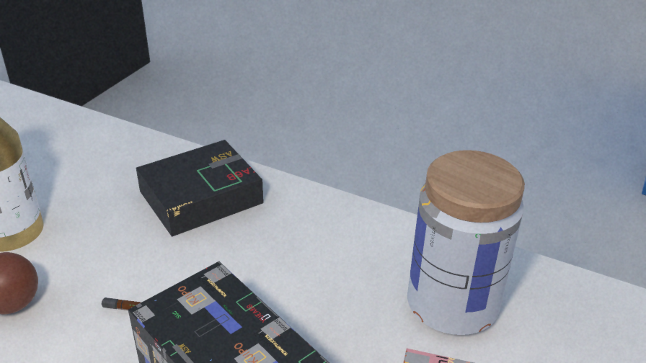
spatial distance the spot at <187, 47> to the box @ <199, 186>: 1726 mm.
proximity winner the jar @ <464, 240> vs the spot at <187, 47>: The jar @ <464, 240>.
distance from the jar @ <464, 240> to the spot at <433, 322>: 81 mm.
